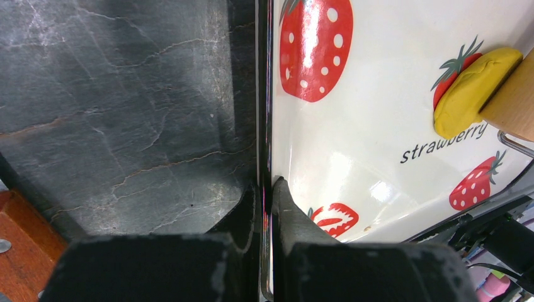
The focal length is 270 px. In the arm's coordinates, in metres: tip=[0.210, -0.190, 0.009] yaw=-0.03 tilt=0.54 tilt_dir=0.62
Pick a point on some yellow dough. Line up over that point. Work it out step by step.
Yellow dough: pixel (470, 94)
Going straight down, the gripper lands at: (264, 181)
Error right in the image ≈ 0.152 m
Error up in the image ≈ 0.030 m
Image right, in the arm's axes = (cos(yaw), sin(yaw)) = (cos(-0.03), sin(-0.03)) = (1.000, -0.030)
Image up, in the arm's axes = (-sin(yaw), cos(yaw)) = (0.030, 1.000)
Move = error right · image right + error up · image up = 0.152 · (1.000, -0.030) + 0.030 · (0.030, 1.000) = (0.153, 0.025) m
Goal = tip + move = (0.210, -0.190) + (0.153, 0.025) = (0.363, -0.165) m
Distance to move = √(0.153² + 0.025²) = 0.155 m
Lined up before moving (within 0.02 m)? 0.155 ≥ 0.02, so no
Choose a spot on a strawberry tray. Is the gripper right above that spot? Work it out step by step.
Strawberry tray: pixel (353, 151)
Going straight down, the gripper lands at: (264, 181)
Error right in the image ≈ 0.062 m
Error up in the image ≈ 0.004 m
Image right, in the arm's axes = (cos(yaw), sin(yaw)) = (cos(-0.03), sin(-0.03)) = (1.000, -0.030)
Image up, in the arm's axes = (-sin(yaw), cos(yaw)) = (0.030, 1.000)
Move = error right · image right + error up · image up = 0.062 · (1.000, -0.030) + 0.004 · (0.030, 1.000) = (0.062, 0.002) m
Goal = tip + move = (0.210, -0.190) + (0.062, 0.002) = (0.272, -0.188) m
Distance to move = √(0.062² + 0.002²) = 0.062 m
Lined up (within 0.02 m)? 0.062 ≥ 0.02, so no
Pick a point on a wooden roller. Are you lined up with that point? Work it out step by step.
Wooden roller: pixel (513, 104)
Going straight down, the gripper lands at: (264, 181)
Error right in the image ≈ 0.175 m
Error up in the image ≈ 0.024 m
Image right, in the arm's axes = (cos(yaw), sin(yaw)) = (cos(-0.03), sin(-0.03)) = (1.000, -0.030)
Image up, in the arm's axes = (-sin(yaw), cos(yaw)) = (0.030, 1.000)
Move = error right · image right + error up · image up = 0.175 · (1.000, -0.030) + 0.024 · (0.030, 1.000) = (0.176, 0.019) m
Goal = tip + move = (0.210, -0.190) + (0.176, 0.019) = (0.386, -0.171) m
Distance to move = √(0.176² + 0.019²) = 0.177 m
Lined up (within 0.02 m)? 0.177 ≥ 0.02, so no
